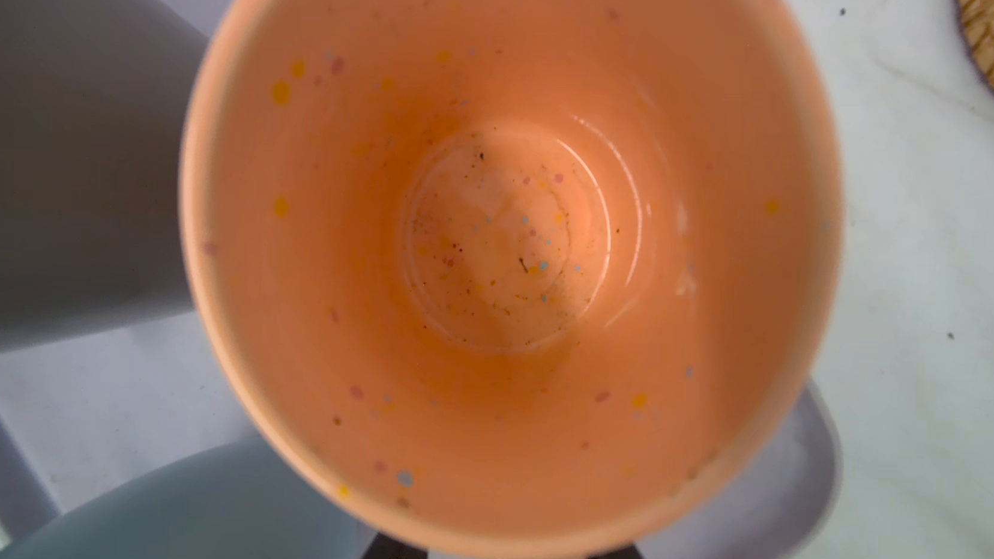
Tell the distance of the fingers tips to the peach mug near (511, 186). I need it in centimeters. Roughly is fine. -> 8 centimeters
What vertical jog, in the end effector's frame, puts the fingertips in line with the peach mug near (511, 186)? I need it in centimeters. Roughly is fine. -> up: 6 centimeters
